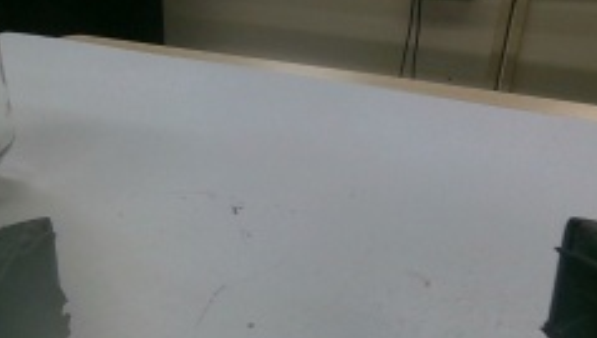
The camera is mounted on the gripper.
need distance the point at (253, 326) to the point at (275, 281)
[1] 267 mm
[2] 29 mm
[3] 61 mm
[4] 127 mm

2

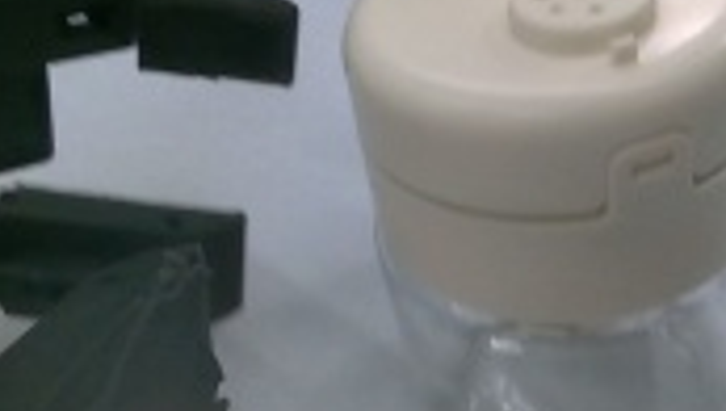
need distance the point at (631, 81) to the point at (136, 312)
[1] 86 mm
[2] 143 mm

1

